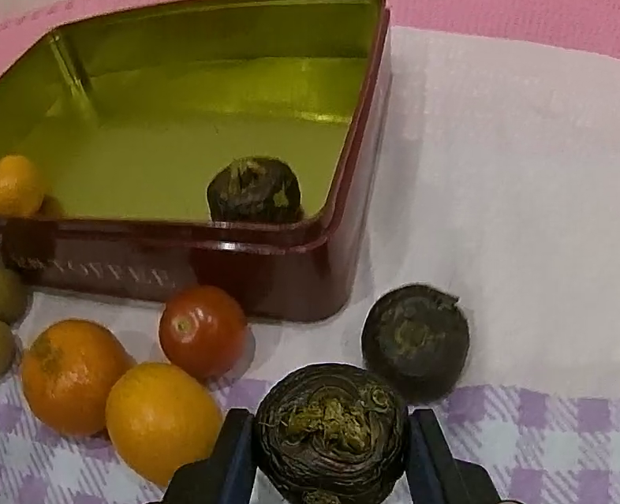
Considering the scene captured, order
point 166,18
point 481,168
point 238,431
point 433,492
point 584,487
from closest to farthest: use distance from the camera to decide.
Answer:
point 433,492, point 238,431, point 584,487, point 481,168, point 166,18

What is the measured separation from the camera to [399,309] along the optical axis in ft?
0.496

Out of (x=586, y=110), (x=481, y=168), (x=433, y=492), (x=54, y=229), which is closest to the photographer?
(x=433, y=492)

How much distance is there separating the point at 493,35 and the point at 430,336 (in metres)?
0.247

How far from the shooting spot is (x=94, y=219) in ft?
0.503

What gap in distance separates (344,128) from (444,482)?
0.627 ft

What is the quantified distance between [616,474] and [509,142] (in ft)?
0.531

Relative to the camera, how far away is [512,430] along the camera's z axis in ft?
0.468

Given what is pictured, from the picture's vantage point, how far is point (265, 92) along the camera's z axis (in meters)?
0.270

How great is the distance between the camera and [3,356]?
0.569ft

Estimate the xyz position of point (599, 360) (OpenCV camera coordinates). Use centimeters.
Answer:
(10.7, 3.8, 15.3)

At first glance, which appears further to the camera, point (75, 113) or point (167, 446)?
point (75, 113)

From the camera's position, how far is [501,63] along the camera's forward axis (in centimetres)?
26.9

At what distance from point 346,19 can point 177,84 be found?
0.371ft

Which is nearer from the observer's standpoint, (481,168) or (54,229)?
(54,229)

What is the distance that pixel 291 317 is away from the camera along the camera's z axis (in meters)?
0.177

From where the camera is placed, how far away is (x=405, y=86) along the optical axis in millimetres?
259

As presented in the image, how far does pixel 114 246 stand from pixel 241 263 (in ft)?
0.160

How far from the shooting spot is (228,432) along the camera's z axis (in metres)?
0.104

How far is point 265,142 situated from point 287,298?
106mm

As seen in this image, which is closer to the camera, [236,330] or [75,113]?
[236,330]

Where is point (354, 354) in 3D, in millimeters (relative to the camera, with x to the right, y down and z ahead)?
(16, 36, 168)

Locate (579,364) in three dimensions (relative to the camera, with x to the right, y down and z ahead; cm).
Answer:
(9.8, 3.9, 15.3)
